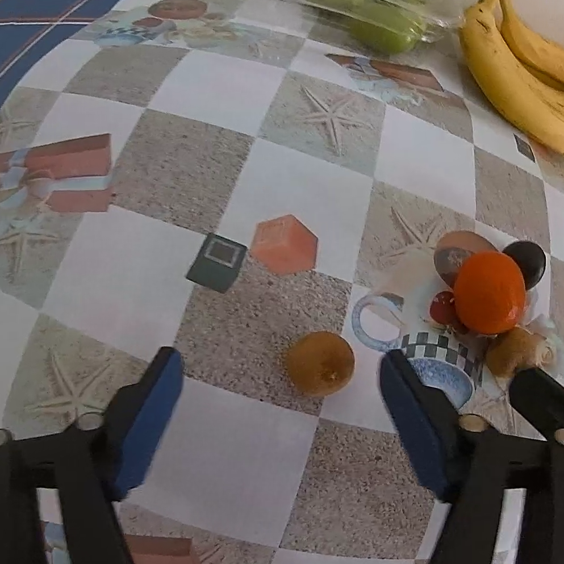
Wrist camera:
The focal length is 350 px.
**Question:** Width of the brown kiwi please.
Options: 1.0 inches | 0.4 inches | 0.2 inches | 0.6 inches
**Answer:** 1.0 inches

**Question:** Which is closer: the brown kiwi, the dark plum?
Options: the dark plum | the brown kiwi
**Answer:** the brown kiwi

